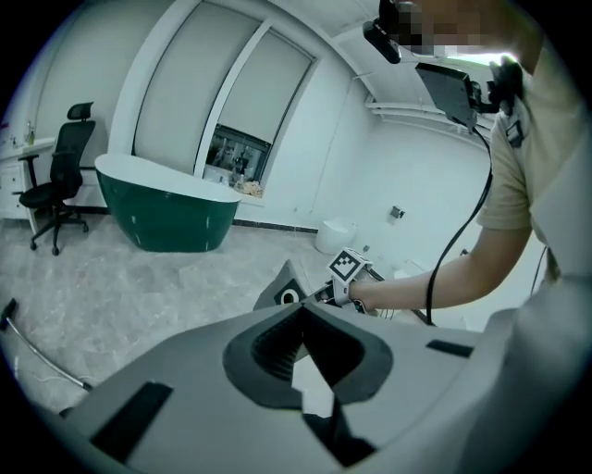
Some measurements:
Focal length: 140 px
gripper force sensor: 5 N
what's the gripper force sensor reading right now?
the gripper force sensor reads 5 N.
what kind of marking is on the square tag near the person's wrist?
a black and white blocky marker pattern
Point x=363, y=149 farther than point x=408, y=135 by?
59 cm
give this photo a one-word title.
bathroom
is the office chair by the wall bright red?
no, it's black
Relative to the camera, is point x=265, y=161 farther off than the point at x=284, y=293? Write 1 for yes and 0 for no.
1
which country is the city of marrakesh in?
morocco
